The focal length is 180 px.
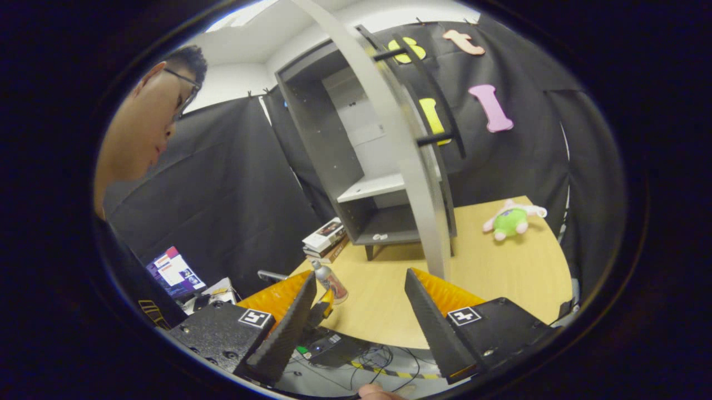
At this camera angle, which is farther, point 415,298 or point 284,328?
point 415,298

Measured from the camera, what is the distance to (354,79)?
558 mm

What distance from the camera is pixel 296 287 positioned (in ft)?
0.378

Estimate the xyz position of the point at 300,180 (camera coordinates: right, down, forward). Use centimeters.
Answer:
(-35.5, -16.6, 105.0)

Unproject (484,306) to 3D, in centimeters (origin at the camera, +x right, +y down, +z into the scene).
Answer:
(7.0, 6.4, 6.4)

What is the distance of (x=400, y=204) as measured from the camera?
74.4 centimetres

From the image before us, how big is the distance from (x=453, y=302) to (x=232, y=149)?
1.141 m

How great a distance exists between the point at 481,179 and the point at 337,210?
0.716 meters

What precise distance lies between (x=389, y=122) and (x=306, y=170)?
0.942 metres

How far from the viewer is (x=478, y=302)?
76mm

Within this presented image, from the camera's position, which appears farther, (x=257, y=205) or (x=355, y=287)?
(x=257, y=205)

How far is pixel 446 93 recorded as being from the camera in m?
0.645

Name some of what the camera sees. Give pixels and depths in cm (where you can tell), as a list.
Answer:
- bottle (330, 280): 49.7 cm
- green plush toy (512, 217): 42.6 cm
- person (144, 133)
- door (411, 166): 13.4 cm

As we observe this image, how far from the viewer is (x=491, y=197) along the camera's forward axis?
73.1cm

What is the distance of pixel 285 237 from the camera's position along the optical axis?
3.285 feet

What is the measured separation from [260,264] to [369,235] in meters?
0.767

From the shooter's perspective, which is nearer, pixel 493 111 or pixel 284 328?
pixel 284 328

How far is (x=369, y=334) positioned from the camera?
36.6 centimetres
